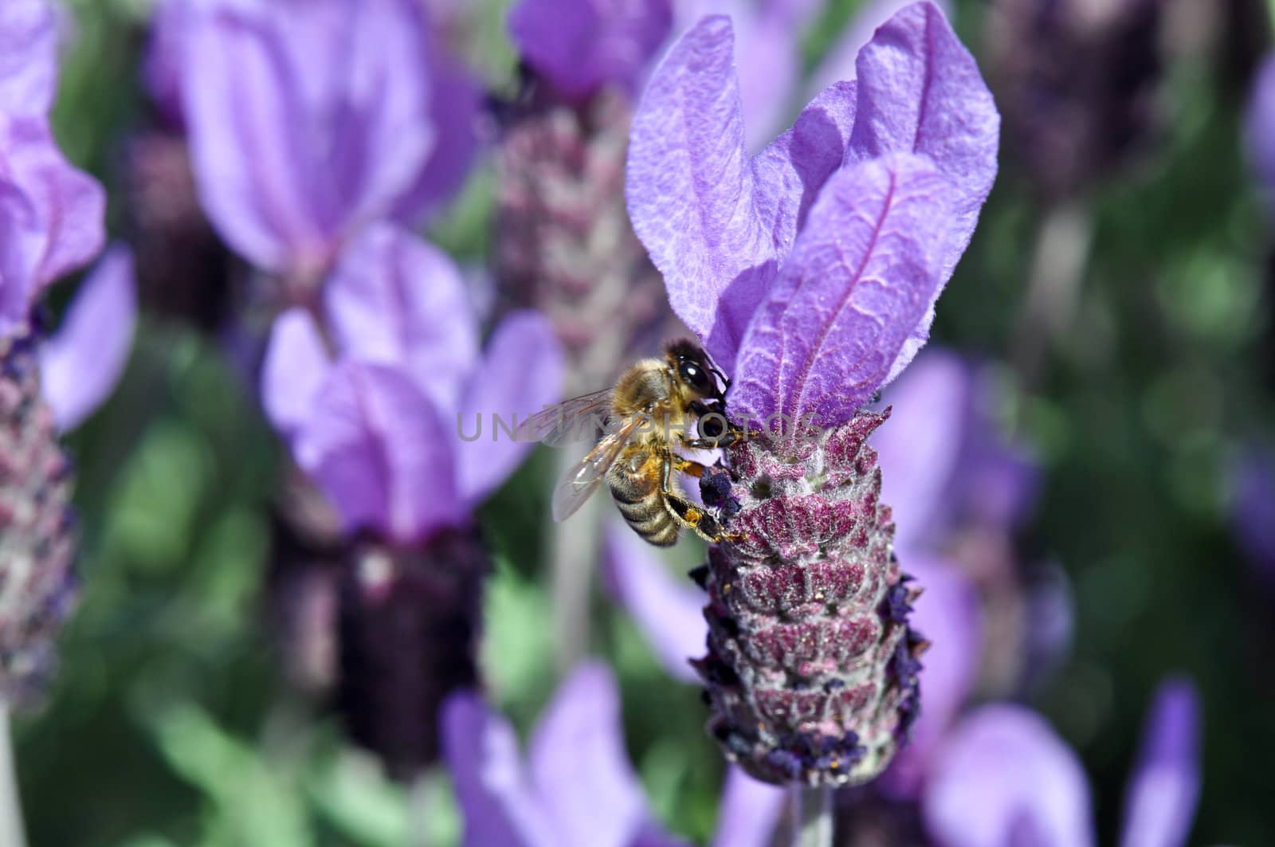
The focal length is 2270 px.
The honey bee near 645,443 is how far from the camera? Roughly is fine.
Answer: 6 inches
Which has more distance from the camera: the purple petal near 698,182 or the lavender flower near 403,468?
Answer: the lavender flower
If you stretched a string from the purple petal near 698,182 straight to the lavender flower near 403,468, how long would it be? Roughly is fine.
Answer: 2 inches
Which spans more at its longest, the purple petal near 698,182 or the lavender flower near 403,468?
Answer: the lavender flower
